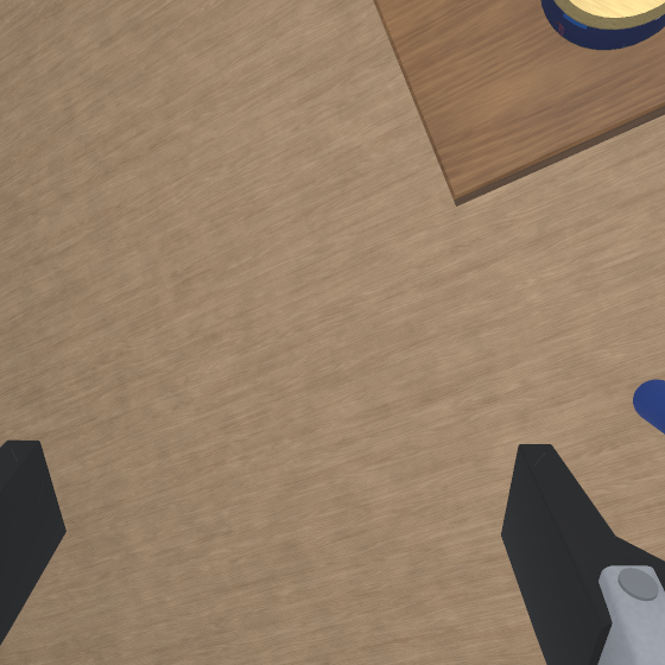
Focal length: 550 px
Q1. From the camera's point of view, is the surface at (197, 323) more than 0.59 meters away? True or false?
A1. True.

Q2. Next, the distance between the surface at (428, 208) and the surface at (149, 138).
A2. 0.76 meters.

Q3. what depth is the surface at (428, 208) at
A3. 1.24 meters.

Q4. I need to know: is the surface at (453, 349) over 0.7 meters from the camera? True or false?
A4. True.

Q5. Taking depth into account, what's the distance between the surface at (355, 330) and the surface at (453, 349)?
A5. 0.23 meters.

